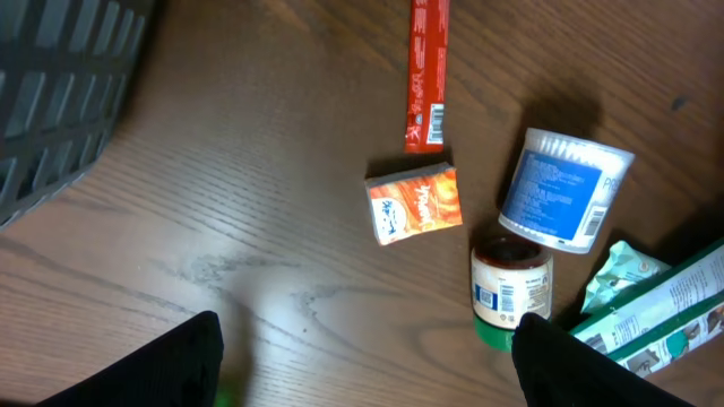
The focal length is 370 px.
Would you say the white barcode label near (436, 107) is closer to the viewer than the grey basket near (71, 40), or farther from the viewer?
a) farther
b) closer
a) farther
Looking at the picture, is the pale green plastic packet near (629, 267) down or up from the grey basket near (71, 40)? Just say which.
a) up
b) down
b) down
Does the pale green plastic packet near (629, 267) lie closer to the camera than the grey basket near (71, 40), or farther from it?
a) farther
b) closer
a) farther
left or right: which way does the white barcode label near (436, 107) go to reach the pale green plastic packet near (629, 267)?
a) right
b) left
a) right
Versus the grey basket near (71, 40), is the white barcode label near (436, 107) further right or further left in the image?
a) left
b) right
b) right
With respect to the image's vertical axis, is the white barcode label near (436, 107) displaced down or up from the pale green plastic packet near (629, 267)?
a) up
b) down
a) up
